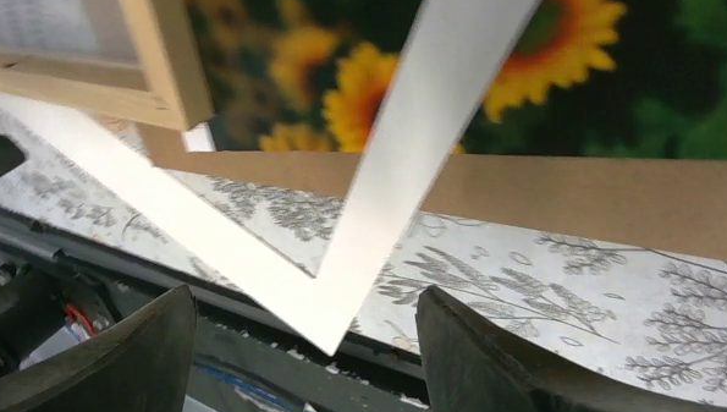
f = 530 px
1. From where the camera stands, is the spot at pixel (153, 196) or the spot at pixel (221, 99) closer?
The spot at pixel (221, 99).
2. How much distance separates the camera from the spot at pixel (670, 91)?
13.0 centimeters.
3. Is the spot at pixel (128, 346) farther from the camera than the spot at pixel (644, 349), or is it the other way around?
The spot at pixel (644, 349).
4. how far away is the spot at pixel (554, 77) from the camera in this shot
14.0 centimeters.
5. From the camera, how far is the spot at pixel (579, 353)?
19.1 centimeters.
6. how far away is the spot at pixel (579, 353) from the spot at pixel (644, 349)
2.1 centimeters.
